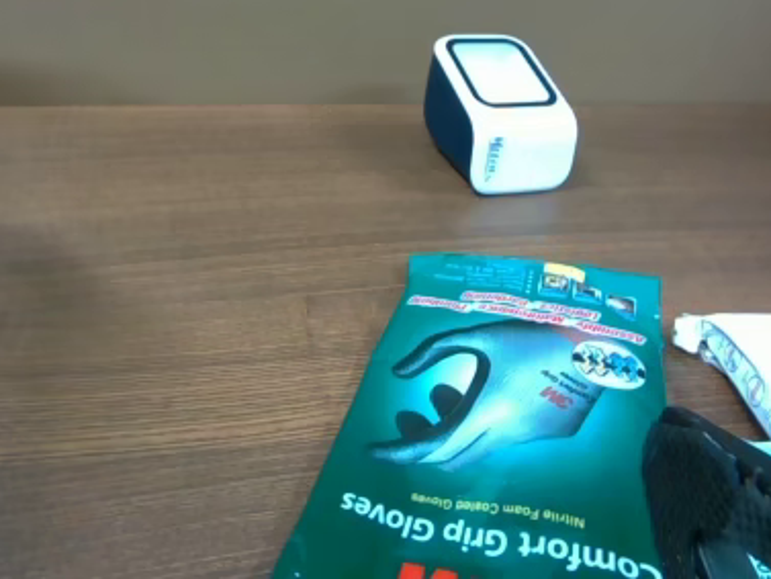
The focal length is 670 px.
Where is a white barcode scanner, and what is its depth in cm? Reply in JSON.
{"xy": [500, 117], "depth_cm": 47.9}
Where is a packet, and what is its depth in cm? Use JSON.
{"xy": [481, 479], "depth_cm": 25.8}
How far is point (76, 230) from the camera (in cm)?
42.3
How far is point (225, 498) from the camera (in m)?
0.270
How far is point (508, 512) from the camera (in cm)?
24.5
